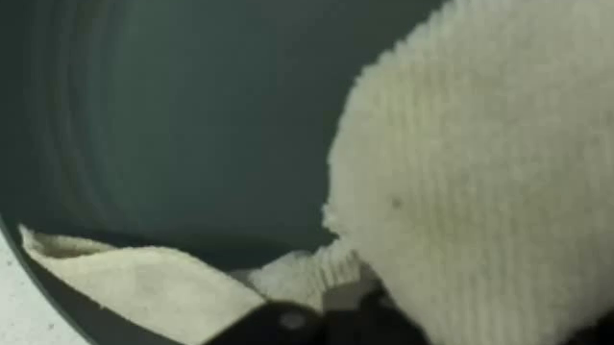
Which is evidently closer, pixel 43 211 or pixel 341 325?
pixel 341 325

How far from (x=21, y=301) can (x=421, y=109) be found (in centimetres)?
23.2

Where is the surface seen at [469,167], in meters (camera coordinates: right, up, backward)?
(0.027, 0.001, -0.117)

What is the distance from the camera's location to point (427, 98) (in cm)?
12.2

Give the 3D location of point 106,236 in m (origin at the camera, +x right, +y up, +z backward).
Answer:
(-0.075, -0.024, -0.259)

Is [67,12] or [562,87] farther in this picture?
[67,12]

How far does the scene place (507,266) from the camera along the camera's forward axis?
11.6cm

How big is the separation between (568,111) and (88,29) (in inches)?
6.45

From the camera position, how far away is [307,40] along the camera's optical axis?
230mm

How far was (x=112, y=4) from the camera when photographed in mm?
225

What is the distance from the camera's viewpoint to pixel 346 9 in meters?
0.225

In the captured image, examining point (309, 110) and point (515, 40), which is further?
point (309, 110)

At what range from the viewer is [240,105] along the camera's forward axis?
9.49 inches

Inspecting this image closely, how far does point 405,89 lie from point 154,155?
5.73 inches

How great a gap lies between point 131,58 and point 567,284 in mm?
166

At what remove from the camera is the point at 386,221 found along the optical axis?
0.125 m

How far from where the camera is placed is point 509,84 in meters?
0.117
